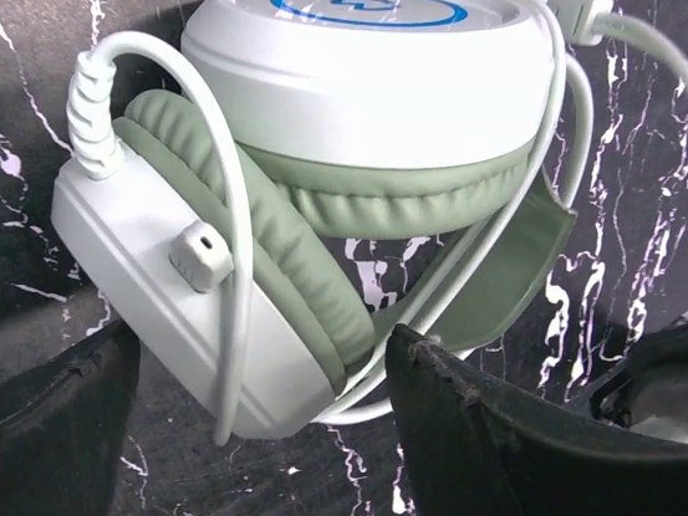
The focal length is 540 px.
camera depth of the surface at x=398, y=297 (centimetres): 28.3
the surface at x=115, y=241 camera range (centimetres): 11.3
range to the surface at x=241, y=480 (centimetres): 25.4
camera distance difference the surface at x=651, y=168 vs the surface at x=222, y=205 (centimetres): 28.7
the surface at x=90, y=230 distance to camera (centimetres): 11.4
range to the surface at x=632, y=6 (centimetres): 33.1
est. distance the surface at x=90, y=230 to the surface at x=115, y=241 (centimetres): 0.7
